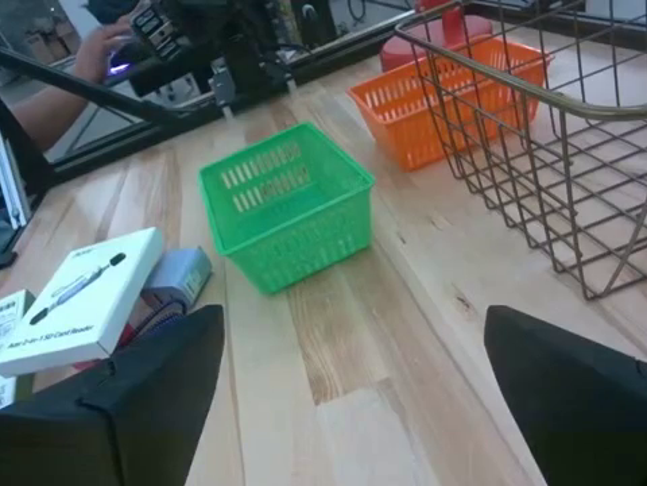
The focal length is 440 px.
1. Calculate the distance from point (518, 139) to the pale block located at (181, 274).
roughly 30.2 centimetres
2. Calculate the distance from point (585, 443) to point (301, 273).
roughly 24.8 centimetres
3. Calculate the distance from point (453, 181) to point (531, 328).
roughly 28.6 centimetres
4. Calculate the distance from point (166, 141) to point (643, 85).
roughly 60.3 centimetres
5. How far from the camera would you say the pale block located at (181, 274) is?
I'd estimate 32.8 centimetres.
6. Is point (518, 139) in front of point (301, 273), as seen from the camera?
no
7. Estimate the camera's range to point (166, 141).
Roughly 67.9 centimetres from the viewpoint.
